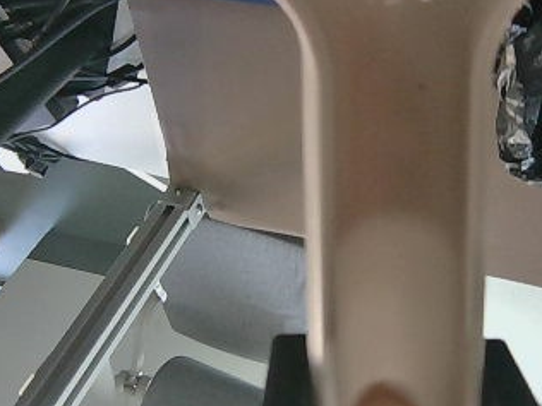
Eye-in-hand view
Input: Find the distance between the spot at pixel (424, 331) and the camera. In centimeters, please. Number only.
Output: 12.9
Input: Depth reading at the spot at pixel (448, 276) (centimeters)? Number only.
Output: 12.7
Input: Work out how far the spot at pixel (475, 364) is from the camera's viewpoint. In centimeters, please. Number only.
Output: 13.1
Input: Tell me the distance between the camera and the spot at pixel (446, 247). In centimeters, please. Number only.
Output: 12.6
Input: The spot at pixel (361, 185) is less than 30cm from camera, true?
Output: Yes
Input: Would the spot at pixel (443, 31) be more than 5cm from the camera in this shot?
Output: Yes
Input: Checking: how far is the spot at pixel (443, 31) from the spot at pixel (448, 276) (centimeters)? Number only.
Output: 3.9
